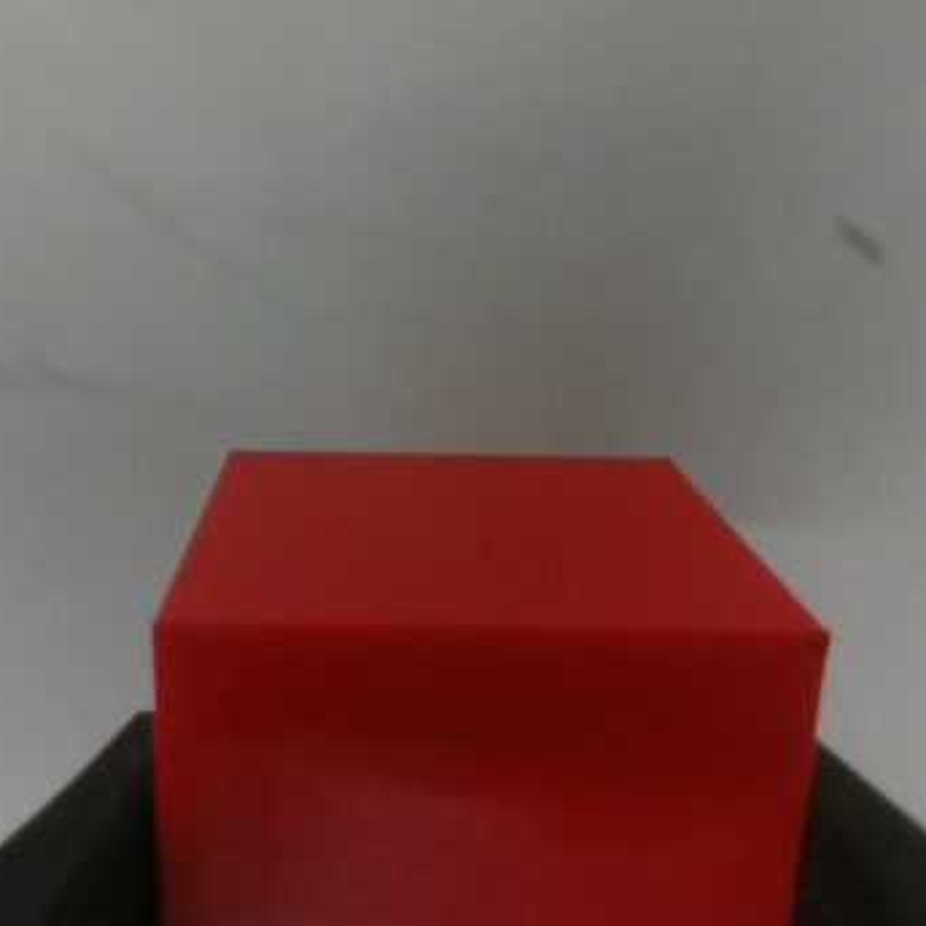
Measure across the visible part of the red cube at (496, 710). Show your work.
Real size: about 5.2 cm
Edge pixels: (157, 710), (814, 710)
Size in the image = 814 - 157 = 657 px
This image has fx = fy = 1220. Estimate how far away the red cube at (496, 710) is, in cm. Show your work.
Depth = focal length * real size / size in the image = 1220 * 5.2 / 657 = 9.7 cm
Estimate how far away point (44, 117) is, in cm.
16.8
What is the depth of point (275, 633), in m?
0.093
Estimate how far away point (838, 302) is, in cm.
17.7
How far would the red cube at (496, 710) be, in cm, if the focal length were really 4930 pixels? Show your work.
Depth = focal length * real size / size in the image = 4930 * 5.2 / 657 = 39.0 cm
